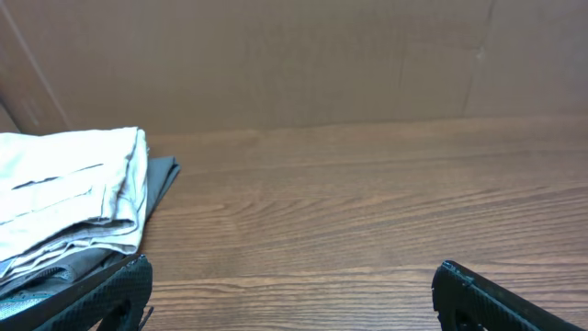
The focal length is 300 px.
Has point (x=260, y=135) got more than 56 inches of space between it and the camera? No
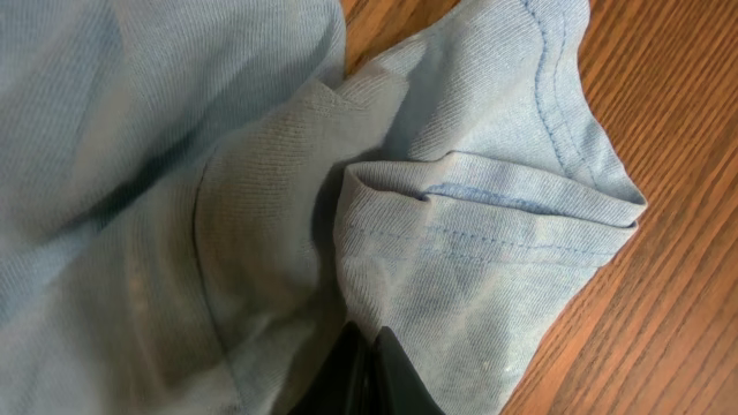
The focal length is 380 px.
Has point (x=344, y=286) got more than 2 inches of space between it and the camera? Yes
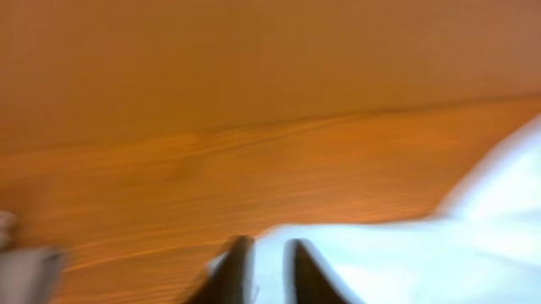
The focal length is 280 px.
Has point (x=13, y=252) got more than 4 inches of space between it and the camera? Yes
